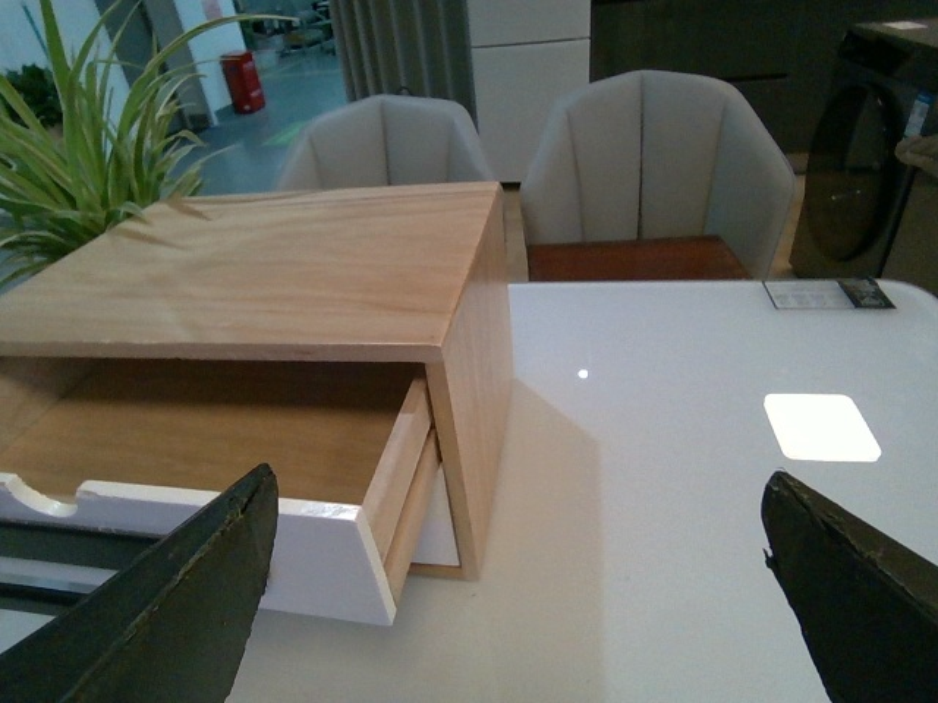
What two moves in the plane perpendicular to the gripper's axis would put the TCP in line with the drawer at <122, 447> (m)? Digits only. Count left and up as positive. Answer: 0.250, -0.186
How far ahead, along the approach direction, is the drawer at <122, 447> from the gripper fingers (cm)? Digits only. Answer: 24.1
